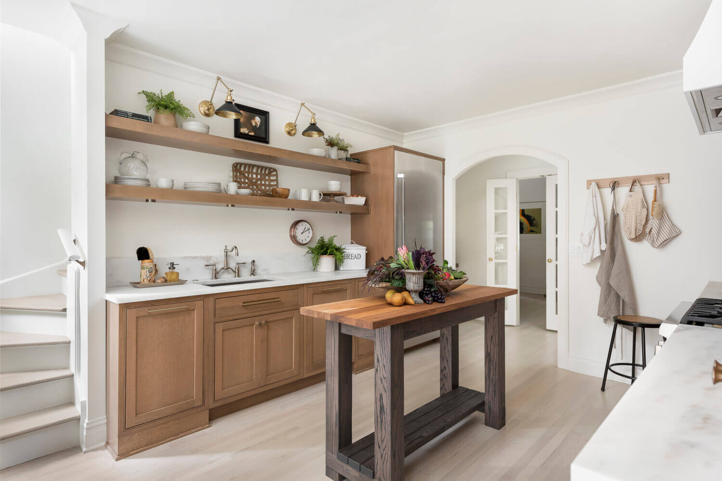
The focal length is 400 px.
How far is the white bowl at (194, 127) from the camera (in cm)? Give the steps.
Edges: (181, 124), (209, 128)
Physical span ≈ 21.2 cm
Apparent span = √((209 - 181)² + (128 - 124)²) = 28 px
Depth = focal length × physical span / apparent span = 400 × 21.2 / 28 = 302.9 cm
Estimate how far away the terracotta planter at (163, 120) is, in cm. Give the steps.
Edges: (153, 118), (176, 121)
Physical span ≈ 17.2 cm
Apparent span = √((176 - 153)² + (121 - 118)²) = 23 px
Depth = focal length × physical span / apparent span = 400 × 17.2 / 23 = 299.1 cm
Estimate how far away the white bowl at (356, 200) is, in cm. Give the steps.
Edges: (343, 199), (365, 201)
Physical span ≈ 24.8 cm
Apparent span = √((365 - 343)² + (201 - 199)²) = 22 px
Depth = focal length × physical span / apparent span = 400 × 24.8 / 22 = 450.9 cm
